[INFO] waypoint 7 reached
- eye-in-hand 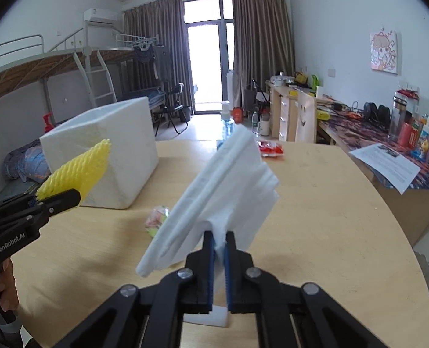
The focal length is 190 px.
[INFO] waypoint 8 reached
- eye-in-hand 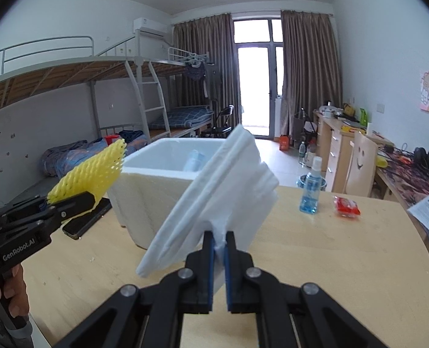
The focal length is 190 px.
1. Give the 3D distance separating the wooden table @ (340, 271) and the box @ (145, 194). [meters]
about 0.330 meters
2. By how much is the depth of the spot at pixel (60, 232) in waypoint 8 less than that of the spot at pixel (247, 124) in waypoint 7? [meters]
2.669 meters
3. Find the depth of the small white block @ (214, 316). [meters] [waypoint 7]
about 0.140 meters
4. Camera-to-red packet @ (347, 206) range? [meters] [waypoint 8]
about 0.341 meters
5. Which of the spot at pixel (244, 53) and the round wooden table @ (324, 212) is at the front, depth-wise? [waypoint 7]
the round wooden table @ (324, 212)
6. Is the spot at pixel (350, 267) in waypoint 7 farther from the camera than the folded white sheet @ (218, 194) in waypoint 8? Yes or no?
yes
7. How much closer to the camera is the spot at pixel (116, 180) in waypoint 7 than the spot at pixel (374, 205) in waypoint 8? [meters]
0.099 meters
